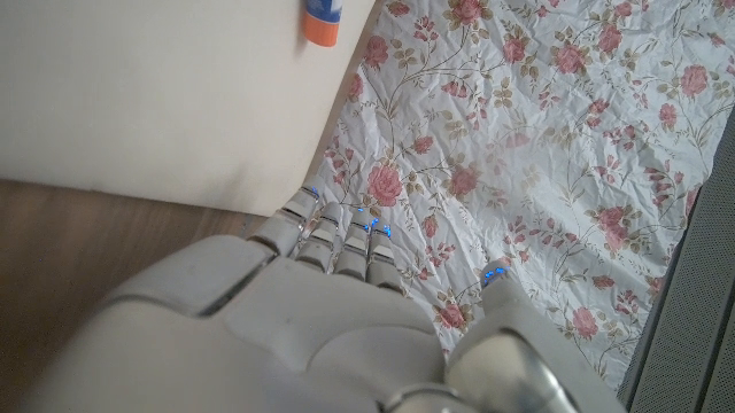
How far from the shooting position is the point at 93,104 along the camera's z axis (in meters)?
0.085

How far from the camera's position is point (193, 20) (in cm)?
10.8

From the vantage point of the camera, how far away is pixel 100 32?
79 mm

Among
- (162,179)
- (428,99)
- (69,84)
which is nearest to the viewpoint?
(69,84)

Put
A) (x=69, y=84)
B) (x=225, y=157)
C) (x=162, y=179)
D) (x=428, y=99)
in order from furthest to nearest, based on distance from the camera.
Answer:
(x=428, y=99), (x=225, y=157), (x=162, y=179), (x=69, y=84)

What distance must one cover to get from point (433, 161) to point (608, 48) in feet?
1.418

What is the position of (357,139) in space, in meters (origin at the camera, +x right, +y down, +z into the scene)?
(-0.030, -0.153, 0.556)

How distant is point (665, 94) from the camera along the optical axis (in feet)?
1.898

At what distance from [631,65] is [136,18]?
83.4cm

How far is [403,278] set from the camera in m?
0.561

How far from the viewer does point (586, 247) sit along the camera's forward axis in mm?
577

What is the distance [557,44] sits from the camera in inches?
21.46

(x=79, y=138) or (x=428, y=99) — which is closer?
(x=79, y=138)

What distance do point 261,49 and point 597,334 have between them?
80.3cm

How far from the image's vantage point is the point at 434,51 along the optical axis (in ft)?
1.796

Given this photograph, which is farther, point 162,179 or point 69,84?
point 162,179

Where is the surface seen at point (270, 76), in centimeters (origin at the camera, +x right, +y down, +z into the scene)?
(-7.2, -9.2, 18.4)

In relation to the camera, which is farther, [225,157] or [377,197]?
[377,197]

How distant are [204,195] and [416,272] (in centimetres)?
46.5

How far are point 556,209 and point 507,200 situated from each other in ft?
0.379

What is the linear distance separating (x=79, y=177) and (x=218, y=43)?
0.262ft

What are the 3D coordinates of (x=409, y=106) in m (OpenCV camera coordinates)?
(0.082, -0.220, 0.557)

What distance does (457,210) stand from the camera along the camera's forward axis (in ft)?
1.877
